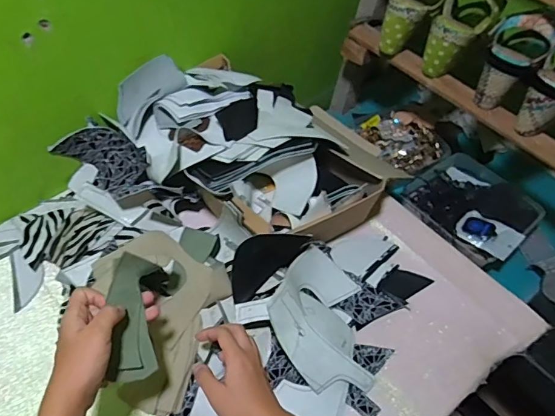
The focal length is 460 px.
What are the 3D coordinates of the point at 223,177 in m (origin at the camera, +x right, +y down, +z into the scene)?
(-0.074, -0.039, 0.618)

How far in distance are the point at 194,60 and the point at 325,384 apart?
53.8 centimetres

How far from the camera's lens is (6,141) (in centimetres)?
58.6

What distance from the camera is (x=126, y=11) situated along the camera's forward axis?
599 mm

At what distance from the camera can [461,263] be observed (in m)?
0.729

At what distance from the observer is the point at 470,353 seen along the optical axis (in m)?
0.661

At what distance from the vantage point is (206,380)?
47.2cm

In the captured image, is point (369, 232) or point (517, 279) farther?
point (517, 279)

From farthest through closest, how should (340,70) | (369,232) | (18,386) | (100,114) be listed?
(340,70), (369,232), (100,114), (18,386)

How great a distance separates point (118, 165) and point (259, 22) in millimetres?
352

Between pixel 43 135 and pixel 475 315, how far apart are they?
0.663 metres

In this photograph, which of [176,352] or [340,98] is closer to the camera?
[176,352]

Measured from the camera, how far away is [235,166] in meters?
0.621

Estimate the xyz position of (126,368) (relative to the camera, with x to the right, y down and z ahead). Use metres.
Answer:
(-0.149, 0.158, 0.434)

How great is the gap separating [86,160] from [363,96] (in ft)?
2.508

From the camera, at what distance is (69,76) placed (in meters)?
0.597

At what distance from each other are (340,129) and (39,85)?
1.742 feet

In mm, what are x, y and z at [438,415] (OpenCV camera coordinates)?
(202, 266, 604)

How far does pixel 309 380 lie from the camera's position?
565 millimetres

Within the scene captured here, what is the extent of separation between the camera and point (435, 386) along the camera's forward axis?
0.626m

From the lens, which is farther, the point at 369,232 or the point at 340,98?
the point at 340,98

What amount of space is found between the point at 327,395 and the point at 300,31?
67.0 centimetres

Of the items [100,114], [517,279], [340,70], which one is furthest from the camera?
[340,70]
